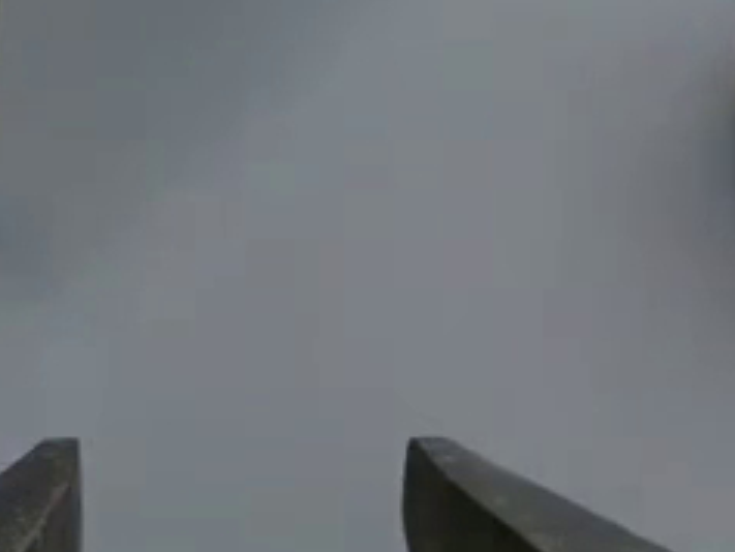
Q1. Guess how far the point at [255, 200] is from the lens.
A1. ~27.2 cm.

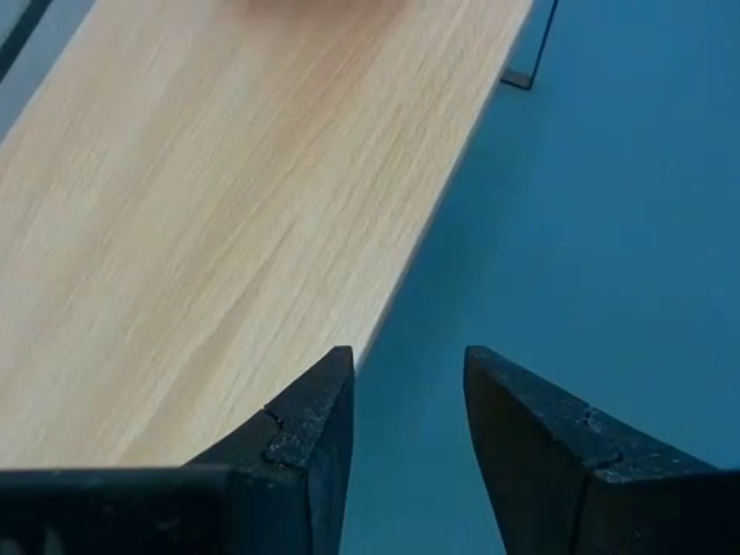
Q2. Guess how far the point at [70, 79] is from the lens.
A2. ~23.0 cm.

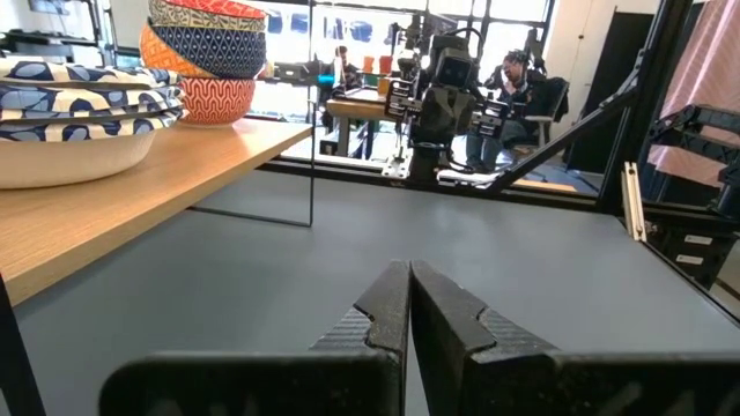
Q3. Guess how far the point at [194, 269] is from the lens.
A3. ~43.0 cm.

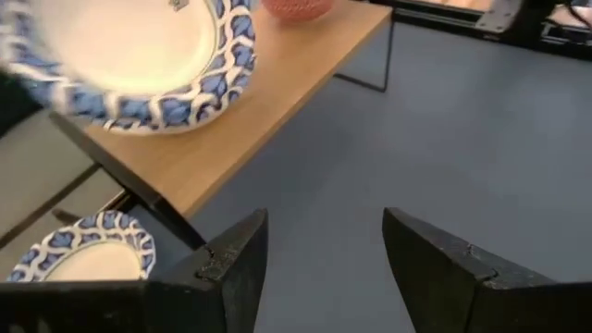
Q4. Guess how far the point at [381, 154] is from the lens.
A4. ~46.2 cm.

